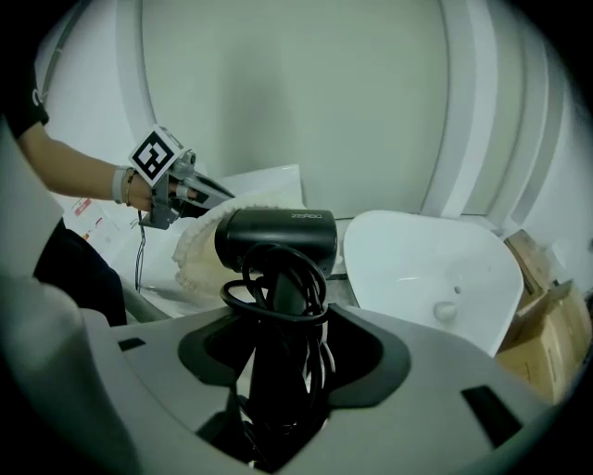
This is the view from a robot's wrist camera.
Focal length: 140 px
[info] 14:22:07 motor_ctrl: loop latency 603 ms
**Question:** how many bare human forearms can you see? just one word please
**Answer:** one

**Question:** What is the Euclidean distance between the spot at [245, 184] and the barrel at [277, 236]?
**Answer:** 52.0 cm

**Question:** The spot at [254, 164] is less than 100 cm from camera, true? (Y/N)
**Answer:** Y

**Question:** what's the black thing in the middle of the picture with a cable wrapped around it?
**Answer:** it's a black hair dryer.

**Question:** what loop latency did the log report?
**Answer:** 603 ms

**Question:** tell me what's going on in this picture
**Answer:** a fisheye view shows a black hair dryer with its cord bundled up, next to a white basin, with a person wearing a gripper device on the left and cardboard boxes on the right.

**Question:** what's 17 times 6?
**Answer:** it's 102

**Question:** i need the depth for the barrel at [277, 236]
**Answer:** 12.1 cm

